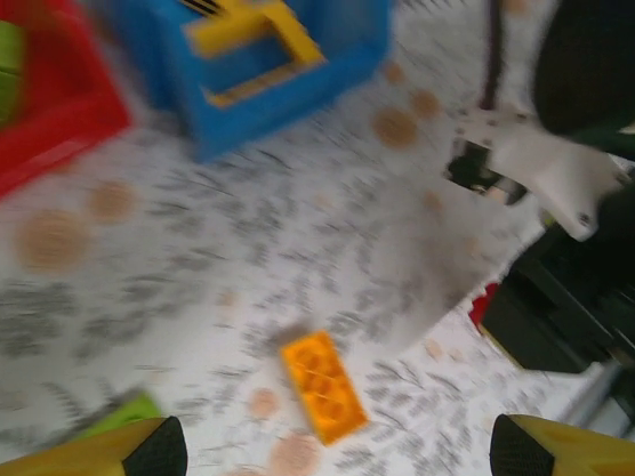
For a person standing where the camera is and facing the same way, which hand, left or right, is farther from the green lego at pixel [141, 409]? right
Which half of the picture would contain the green lego at pixel [141, 409], right or left, after a flip that keeps the left and right edges where they are? left
